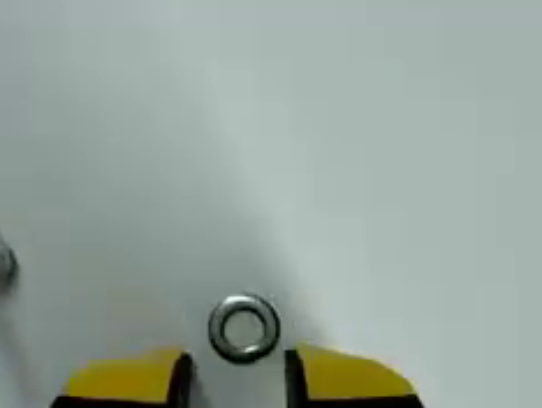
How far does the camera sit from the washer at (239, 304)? It's 0.134 m away.
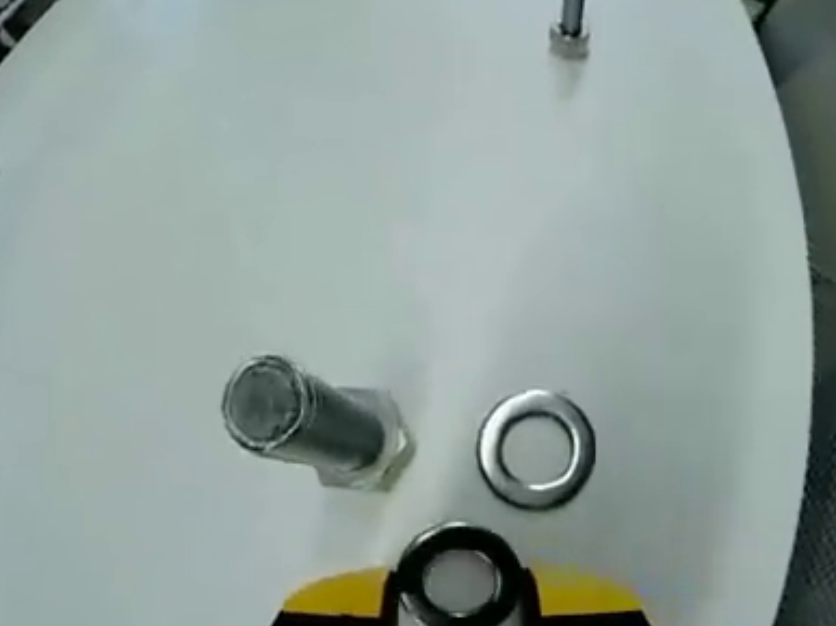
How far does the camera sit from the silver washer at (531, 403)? It's 0.145 m away.
